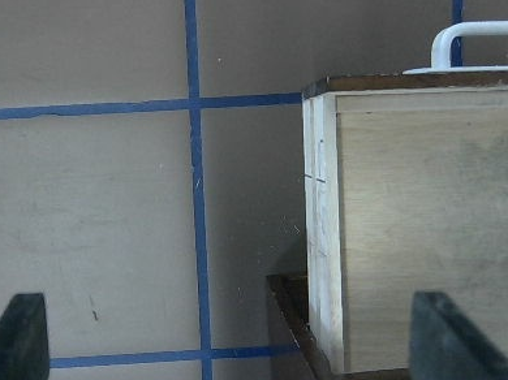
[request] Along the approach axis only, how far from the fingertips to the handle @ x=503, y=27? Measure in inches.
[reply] That'd be 10.3 inches.
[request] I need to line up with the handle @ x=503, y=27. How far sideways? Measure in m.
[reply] For the handle @ x=503, y=27: 0.191 metres to the right.
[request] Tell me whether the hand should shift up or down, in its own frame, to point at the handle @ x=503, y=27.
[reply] For pointing at the handle @ x=503, y=27, the required vertical shift in the gripper frame is up.
